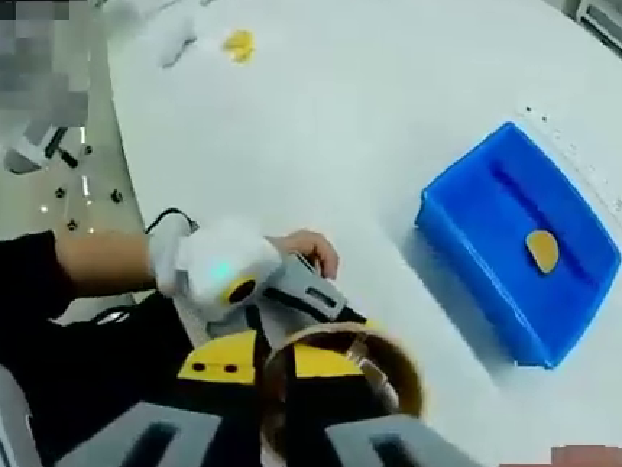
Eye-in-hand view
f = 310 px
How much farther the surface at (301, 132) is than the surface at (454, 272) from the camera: 10.1 centimetres.
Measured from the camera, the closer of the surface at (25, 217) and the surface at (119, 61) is the surface at (119, 61).
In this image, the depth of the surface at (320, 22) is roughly 52.5 centimetres.
